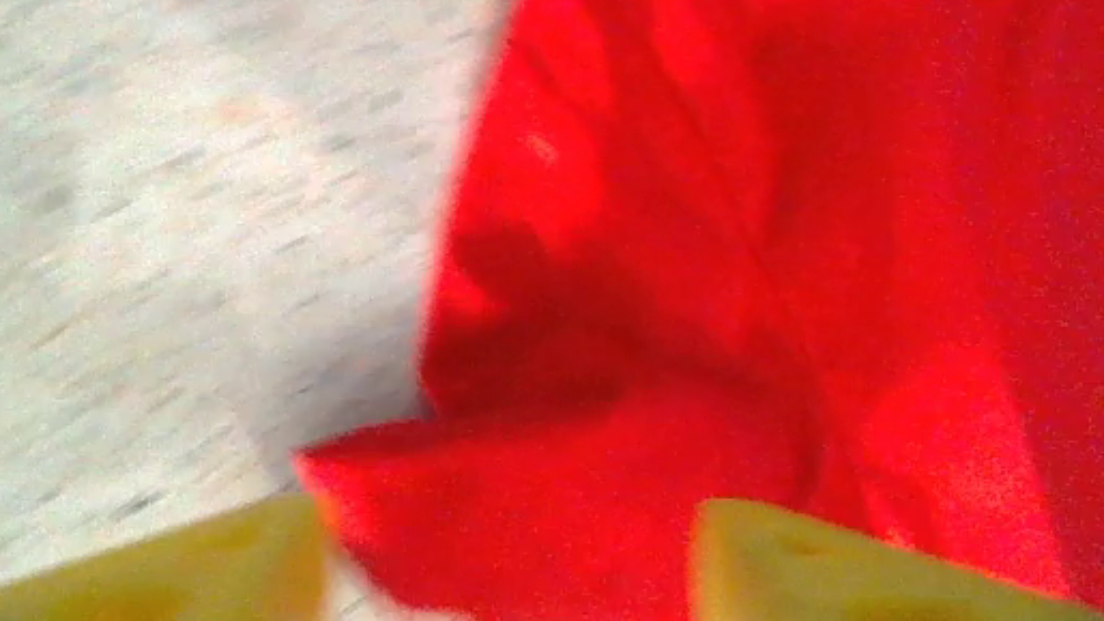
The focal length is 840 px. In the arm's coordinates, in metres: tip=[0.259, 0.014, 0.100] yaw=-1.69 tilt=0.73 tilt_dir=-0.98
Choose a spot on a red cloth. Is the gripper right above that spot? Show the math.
Red cloth: pixel (819, 228)
Spot straight below the gripper: (268, 394)
Gap right in the picture ≈ 0.145 m
Gap up in the picture ≈ 0.032 m
Picture right, in the arm's axes = (cos(yaw), sin(yaw)) = (cos(-1.69), sin(-1.69)) = (-0.119, -0.993)
Picture up, in the arm's axes = (-sin(yaw), cos(yaw)) = (0.993, -0.119)
Move = gap right * picture right + gap up * picture up = 0.145 * (-0.119, -0.993) + 0.032 * (0.993, -0.119) = (0.015, -0.148) m
Goal = tip + move = (0.259, 0.014) + (0.015, -0.148) = (0.274, -0.134) m
Length of the move = sqrt(0.015^2 + (-0.148)^2) = 0.149 m
Lined up (within 0.02 m)? 0.149 >= 0.02, so no
